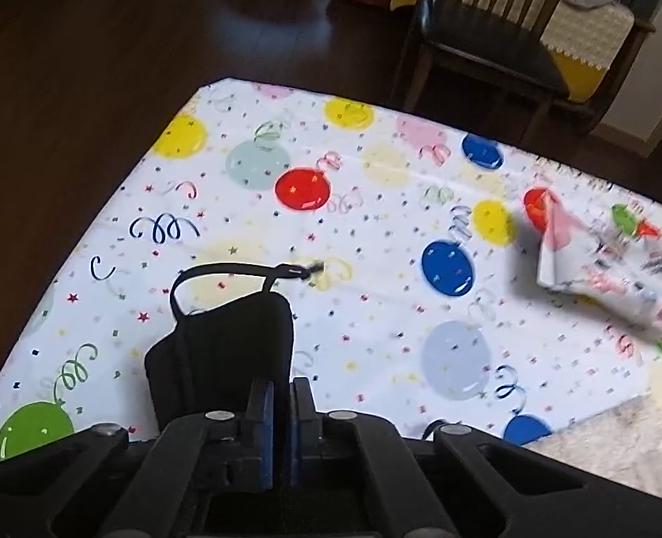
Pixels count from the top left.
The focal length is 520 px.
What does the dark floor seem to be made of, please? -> Wood or wood-look boards
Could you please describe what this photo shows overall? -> A table with a white, brightly patterned covering fills most of the view, with a black strapped item in front of the gripper and a crumpled, colourful piece of material on the right. The gripper's dark jaws reach in from the bottom edge. A chair stands on the dark floor in the background.
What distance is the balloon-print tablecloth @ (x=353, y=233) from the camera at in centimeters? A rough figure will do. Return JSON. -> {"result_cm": 33}
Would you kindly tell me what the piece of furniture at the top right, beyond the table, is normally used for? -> It is normally used for sitting on.
